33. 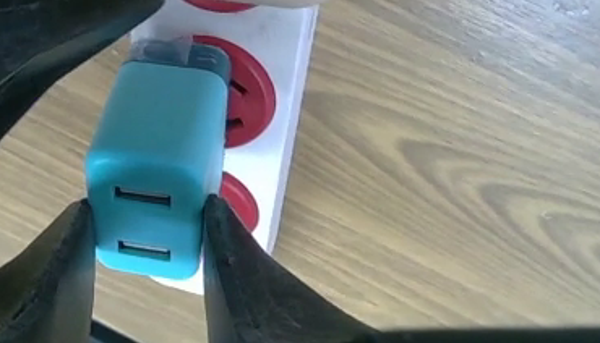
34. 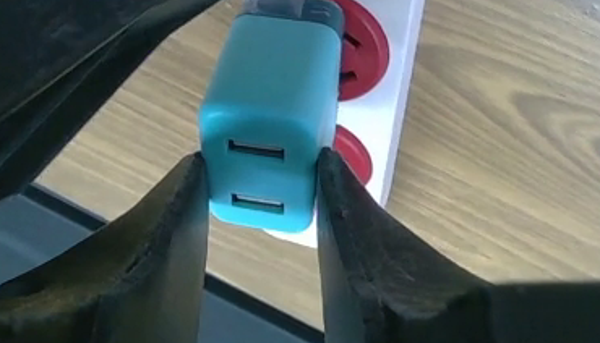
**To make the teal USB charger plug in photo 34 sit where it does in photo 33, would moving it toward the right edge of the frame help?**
no

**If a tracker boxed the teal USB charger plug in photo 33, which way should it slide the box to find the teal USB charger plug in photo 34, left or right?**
right

